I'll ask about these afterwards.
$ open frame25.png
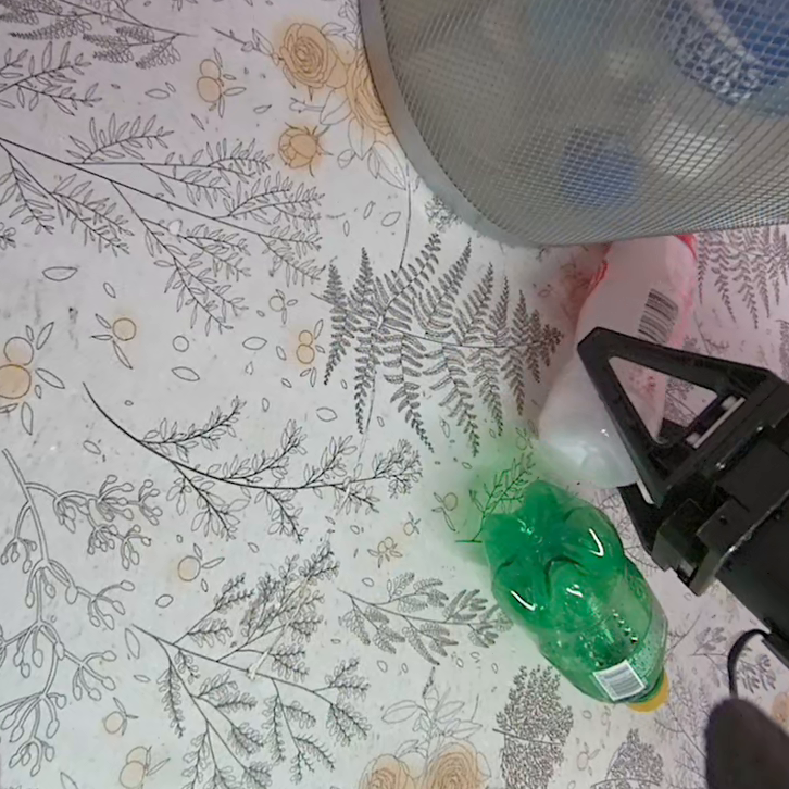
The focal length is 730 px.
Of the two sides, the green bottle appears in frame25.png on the right.
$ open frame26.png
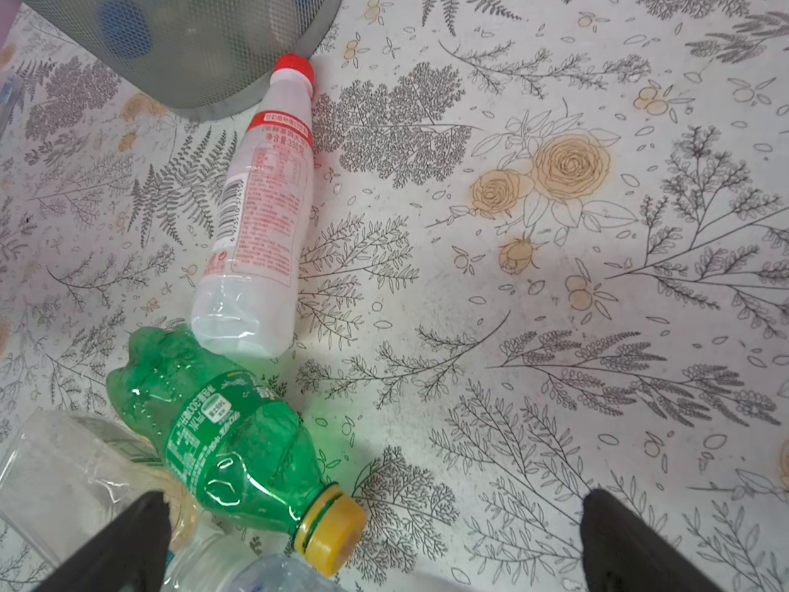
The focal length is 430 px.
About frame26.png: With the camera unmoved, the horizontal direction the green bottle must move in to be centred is right.
